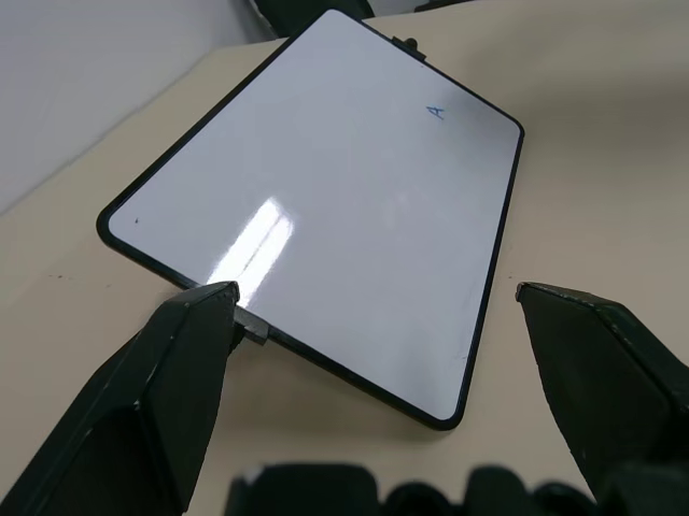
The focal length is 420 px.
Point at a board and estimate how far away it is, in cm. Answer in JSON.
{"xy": [322, 203], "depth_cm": 25.0}
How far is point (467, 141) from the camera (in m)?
0.331
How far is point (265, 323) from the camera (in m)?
0.202
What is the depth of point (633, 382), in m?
0.065
